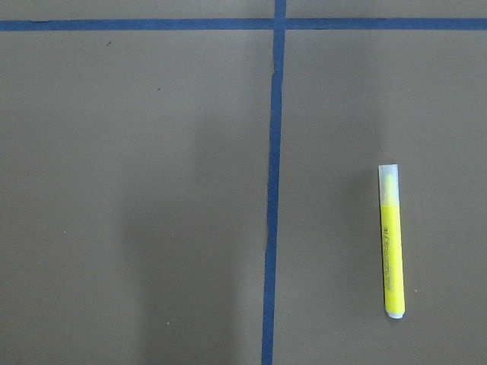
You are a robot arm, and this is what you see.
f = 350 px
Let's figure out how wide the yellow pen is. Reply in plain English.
To fit around the yellow pen, the fingers should spread 1.5 centimetres.
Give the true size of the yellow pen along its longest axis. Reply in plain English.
In real life, the yellow pen is about 13.3 centimetres long.
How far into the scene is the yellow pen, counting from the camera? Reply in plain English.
The estimated depth of the yellow pen from the camera is 30.7 centimetres.
